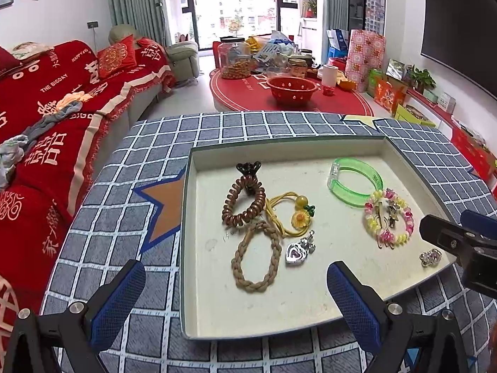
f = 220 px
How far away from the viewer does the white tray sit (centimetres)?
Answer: 16.0 centimeters.
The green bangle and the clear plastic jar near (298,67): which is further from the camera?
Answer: The clear plastic jar.
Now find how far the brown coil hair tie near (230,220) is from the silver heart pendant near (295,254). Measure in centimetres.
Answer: 6.7 centimeters.
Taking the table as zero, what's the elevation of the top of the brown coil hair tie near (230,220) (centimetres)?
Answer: 2.7 centimeters.
